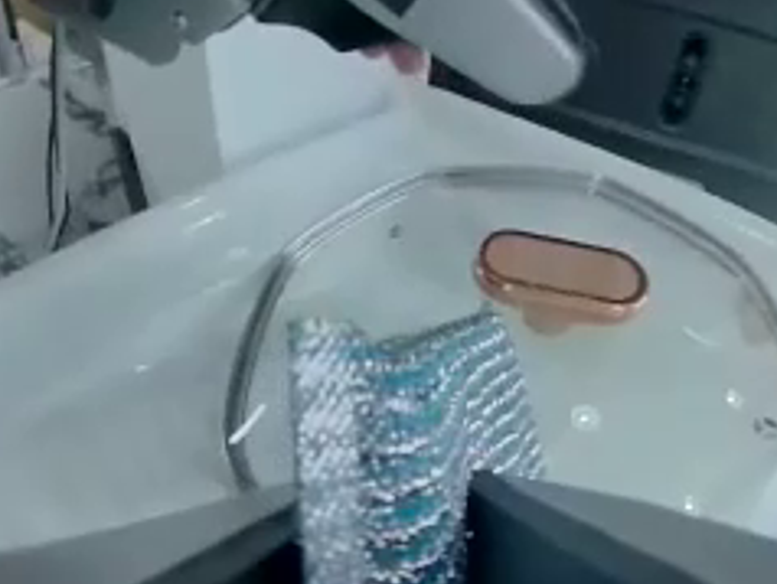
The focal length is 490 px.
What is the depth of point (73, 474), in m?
0.180
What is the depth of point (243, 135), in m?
0.340
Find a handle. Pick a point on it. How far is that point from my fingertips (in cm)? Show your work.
Where the fingertips would meet: at (396, 459), depth: about 10.7 cm
Handle: at (563, 275), depth: about 19.6 cm
Ahead = object depth - fingertip depth = 19.6 - 10.7 = 8.9 cm
Right of the fingertips: about 6.3 cm
Down from the fingertips: about -3.4 cm
Total distance = sqrt(ahead^2 + right^2 + down^2) = sqrt(8.9^2 + 6.3^2 + (-3.4)^2) = 11.4 cm
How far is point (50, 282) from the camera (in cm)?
22.1
